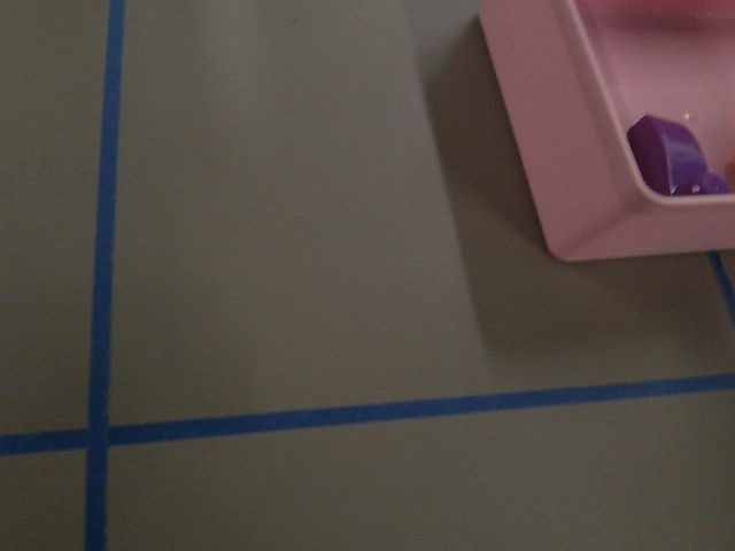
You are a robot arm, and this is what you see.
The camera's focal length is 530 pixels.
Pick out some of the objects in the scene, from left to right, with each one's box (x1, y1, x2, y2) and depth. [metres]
- pink plastic bin: [480, 0, 735, 261], 0.318 m
- purple plastic toy: [627, 115, 730, 195], 0.356 m

